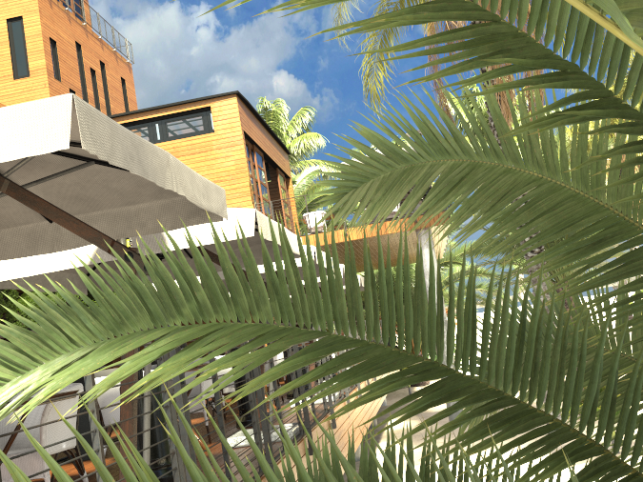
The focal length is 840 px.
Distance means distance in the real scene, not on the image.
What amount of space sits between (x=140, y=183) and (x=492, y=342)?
3904 millimetres

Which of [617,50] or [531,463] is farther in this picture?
[531,463]

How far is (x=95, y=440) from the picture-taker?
3.03m

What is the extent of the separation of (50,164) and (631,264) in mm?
3784

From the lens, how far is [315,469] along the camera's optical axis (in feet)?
8.22

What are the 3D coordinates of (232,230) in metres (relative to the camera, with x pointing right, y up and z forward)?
(-0.68, 0.08, 6.50)

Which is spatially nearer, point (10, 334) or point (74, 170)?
point (10, 334)

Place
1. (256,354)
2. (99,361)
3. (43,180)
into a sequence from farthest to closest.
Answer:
(43,180), (99,361), (256,354)

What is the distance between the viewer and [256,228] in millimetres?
8412

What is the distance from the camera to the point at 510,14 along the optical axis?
1.44 metres

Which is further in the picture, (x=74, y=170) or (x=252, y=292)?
(x=74, y=170)

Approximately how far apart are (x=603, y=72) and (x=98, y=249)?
567cm

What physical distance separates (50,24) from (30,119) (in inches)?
1204

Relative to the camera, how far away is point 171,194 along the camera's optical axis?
5.50 metres

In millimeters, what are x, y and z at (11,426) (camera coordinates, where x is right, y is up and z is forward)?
(-1918, -1148, 5222)

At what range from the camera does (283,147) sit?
90.2ft

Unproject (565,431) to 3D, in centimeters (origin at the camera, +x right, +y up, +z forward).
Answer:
(47, -37, 162)

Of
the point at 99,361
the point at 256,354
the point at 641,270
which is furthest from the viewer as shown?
the point at 641,270

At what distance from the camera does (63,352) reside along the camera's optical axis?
2.07m

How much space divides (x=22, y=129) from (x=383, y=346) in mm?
1987

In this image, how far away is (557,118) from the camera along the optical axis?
4.15ft

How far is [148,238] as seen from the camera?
21.6ft

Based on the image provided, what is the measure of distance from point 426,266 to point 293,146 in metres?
24.6
